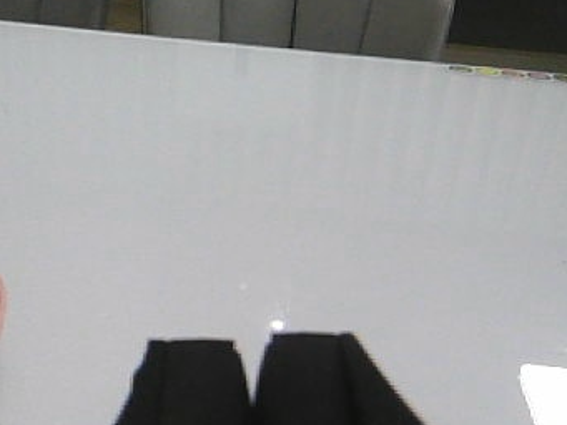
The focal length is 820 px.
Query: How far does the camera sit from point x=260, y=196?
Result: around 59.0 centimetres
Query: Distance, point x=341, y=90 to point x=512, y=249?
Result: around 30.8 centimetres
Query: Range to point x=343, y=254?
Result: around 53.1 centimetres
